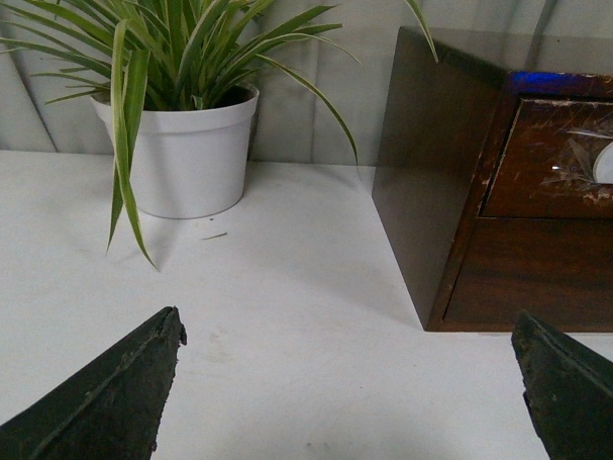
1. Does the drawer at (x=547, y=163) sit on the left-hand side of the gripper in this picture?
no
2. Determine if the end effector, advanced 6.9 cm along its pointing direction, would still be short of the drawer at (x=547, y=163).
yes
